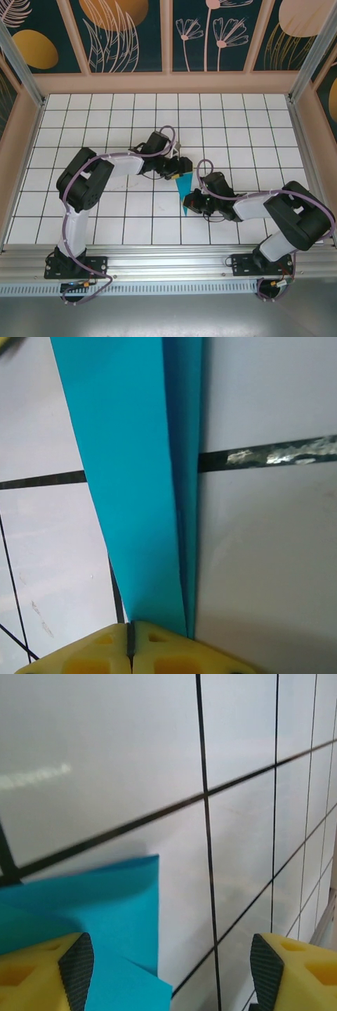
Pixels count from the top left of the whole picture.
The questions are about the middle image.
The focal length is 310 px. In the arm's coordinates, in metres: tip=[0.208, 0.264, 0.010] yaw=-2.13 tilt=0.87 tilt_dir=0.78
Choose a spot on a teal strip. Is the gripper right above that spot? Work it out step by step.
Teal strip: pixel (126, 477)
Going straight down, the gripper lands at: (142, 635)
Gap right in the picture ~ 0.003 m
Gap up in the picture ~ 0.050 m
Picture right, in the arm's axes = (cos(yaw), sin(yaw)) = (cos(-2.13), sin(-2.13)) = (-0.531, -0.848)
Picture up, in the arm's axes = (-sin(yaw), cos(yaw)) = (0.848, -0.531)
Move = gap right * picture right + gap up * picture up = 0.003 * (-0.531, -0.848) + 0.050 * (0.848, -0.531) = (0.041, -0.029) m
Target = tip + move = (0.208, 0.264) + (0.041, -0.029) = (0.249, 0.235) m
Length of the move = sqrt(0.041**2 + (-0.029)**2) = 0.050 m
Lined up (within 0.02 m)? 0.050 >= 0.02, so no
